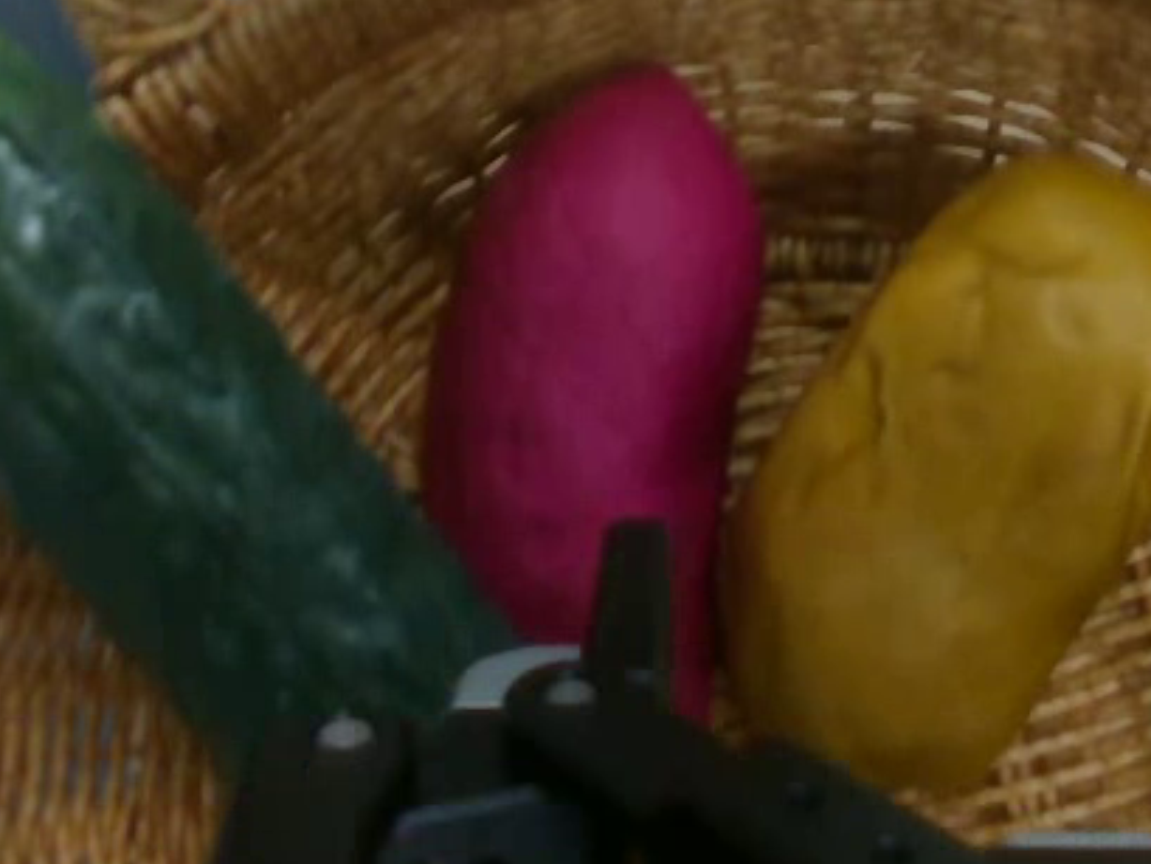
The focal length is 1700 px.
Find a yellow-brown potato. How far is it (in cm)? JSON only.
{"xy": [963, 482], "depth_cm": 21.7}
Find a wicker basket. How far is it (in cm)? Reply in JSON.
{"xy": [901, 9], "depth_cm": 24.3}
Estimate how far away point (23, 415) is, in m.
0.205
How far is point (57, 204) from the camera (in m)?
0.204
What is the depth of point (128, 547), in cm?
20.8
